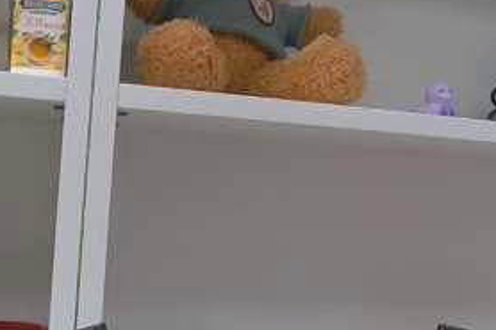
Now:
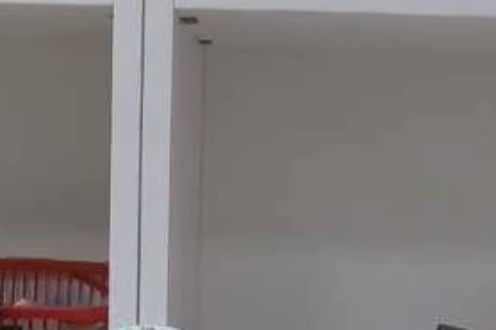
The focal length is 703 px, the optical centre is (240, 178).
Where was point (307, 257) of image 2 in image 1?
[192, 315]
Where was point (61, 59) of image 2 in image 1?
out of view
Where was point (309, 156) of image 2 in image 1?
[197, 225]
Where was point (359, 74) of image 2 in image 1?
[242, 156]
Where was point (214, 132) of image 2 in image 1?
[114, 202]
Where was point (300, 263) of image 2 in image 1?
[186, 320]
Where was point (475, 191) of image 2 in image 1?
[333, 259]
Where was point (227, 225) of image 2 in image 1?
[121, 286]
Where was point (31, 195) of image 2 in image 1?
out of view
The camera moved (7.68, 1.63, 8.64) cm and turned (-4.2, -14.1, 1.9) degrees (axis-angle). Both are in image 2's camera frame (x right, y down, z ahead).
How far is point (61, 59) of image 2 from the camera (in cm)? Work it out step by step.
In image 1: out of view, so can't triangulate
Depth ~ 68.1 cm
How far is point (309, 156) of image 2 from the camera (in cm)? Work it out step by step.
In image 1: (197, 225)
Lens distortion: small
With the camera's turn undone = (197, 225) rotated by (4.2, 14.1, -1.9) degrees = (372, 172)
Parallax in x = 372 - 309 = 63 px
Pixels from centre = 372 - 240 = 132 px
Depth = (focal length * move right - pixels from centre * move ahead) / parallax = (703 * 7.68 - 132 * 8.64) / 63 = (5399.04 - 1140.48) / 63 = 4258.56 / 63 = 67.6 cm
